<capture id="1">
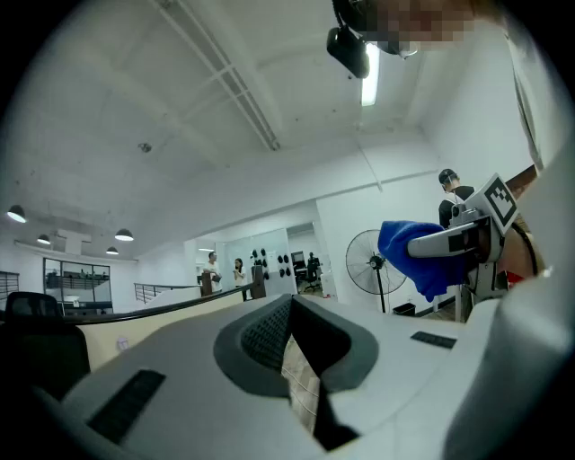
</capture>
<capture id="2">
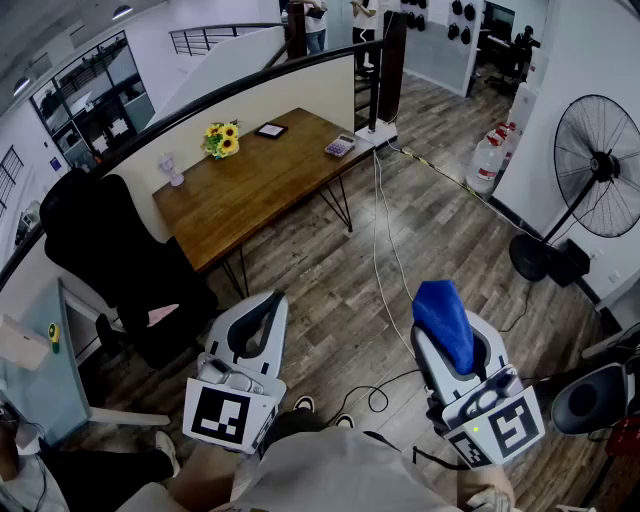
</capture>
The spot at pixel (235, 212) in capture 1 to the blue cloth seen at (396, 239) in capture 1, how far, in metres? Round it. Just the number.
2.6

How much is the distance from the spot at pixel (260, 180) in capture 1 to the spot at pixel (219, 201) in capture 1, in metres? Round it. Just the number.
1.0

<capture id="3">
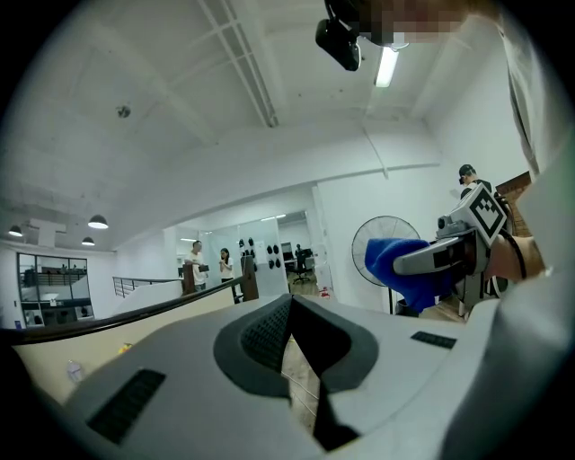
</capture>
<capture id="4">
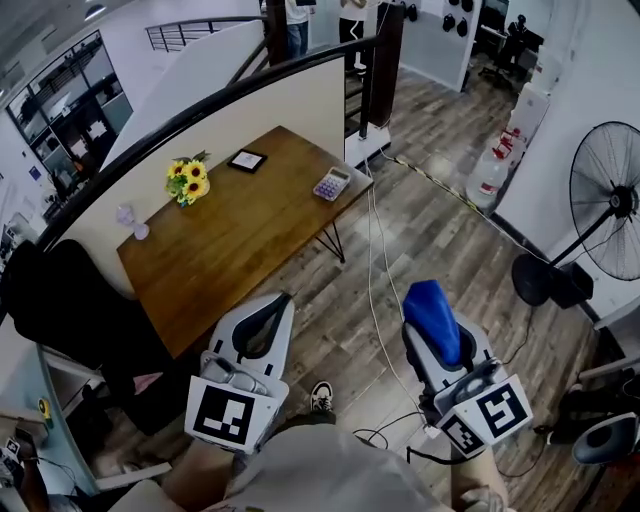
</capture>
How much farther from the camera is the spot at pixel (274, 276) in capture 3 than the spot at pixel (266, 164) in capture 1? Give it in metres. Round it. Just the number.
1.3

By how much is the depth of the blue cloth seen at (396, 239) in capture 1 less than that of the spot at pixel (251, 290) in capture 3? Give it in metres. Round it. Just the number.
1.7

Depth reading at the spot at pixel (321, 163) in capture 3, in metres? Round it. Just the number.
1.8

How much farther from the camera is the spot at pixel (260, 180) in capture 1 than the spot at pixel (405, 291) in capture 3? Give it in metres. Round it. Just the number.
2.3

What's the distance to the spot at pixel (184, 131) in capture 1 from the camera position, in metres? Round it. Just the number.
1.7

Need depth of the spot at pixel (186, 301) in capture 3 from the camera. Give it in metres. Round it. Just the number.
0.8

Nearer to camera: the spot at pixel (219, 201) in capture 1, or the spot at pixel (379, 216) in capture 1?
spot at pixel (379, 216) in capture 1

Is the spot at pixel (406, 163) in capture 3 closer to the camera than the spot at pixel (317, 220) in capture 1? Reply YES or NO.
YES

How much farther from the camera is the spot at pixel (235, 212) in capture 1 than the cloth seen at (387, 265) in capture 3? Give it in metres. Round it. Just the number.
2.3

